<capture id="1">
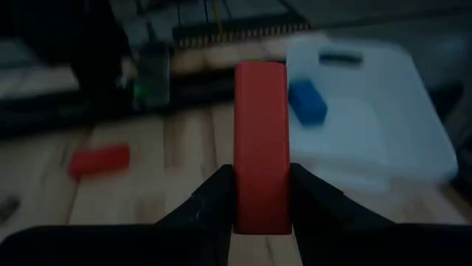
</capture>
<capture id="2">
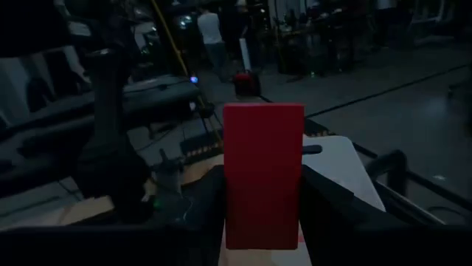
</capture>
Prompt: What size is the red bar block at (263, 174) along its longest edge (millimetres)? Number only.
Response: 57

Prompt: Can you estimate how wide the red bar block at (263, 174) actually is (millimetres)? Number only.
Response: 29

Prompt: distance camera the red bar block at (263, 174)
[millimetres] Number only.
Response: 91

